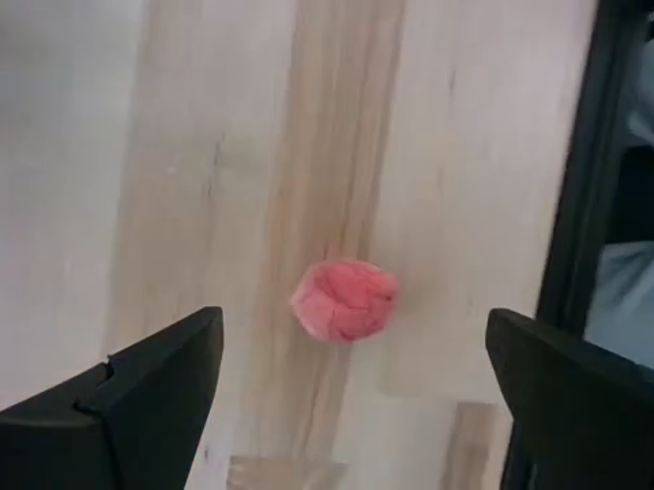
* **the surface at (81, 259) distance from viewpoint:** 15.5 cm
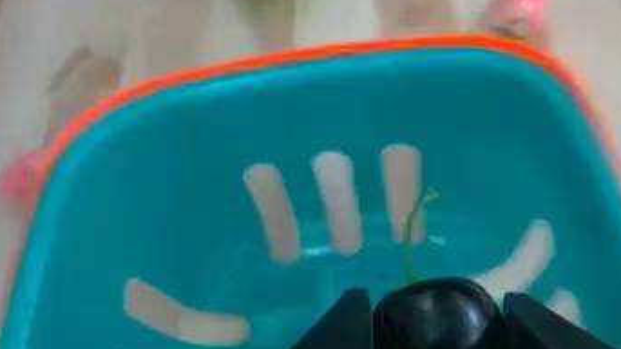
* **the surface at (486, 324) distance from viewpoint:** 9.5 cm
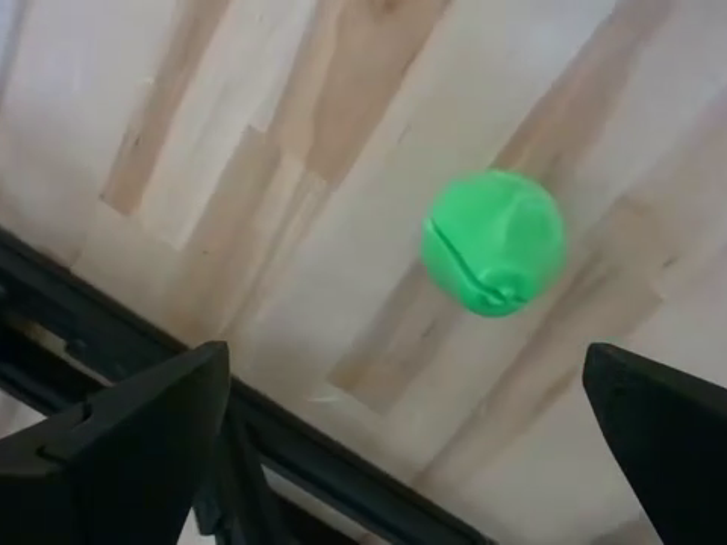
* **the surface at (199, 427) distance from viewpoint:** 9.1 cm
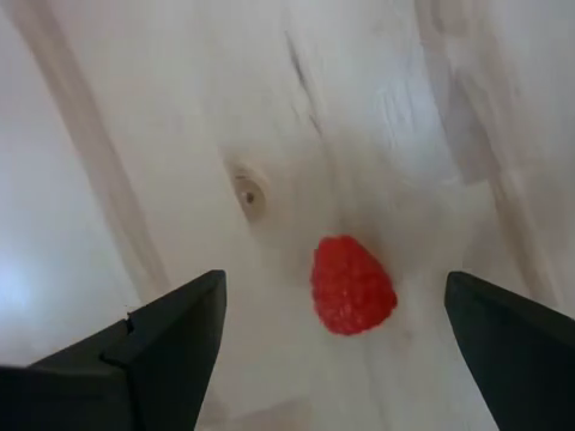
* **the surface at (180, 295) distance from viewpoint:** 8.7 cm
